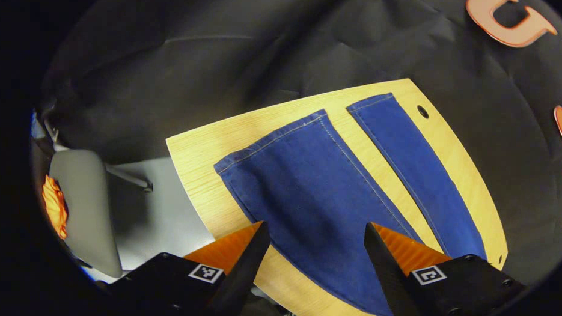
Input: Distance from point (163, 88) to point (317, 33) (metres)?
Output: 0.595 metres.
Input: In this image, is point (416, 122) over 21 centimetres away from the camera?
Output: Yes.
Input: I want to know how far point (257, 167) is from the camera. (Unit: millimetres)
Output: 239 millimetres.
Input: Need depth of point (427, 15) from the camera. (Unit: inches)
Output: 13.1 inches.
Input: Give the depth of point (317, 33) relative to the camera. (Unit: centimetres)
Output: 58.2 centimetres.
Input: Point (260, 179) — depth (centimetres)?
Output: 23.4 centimetres.
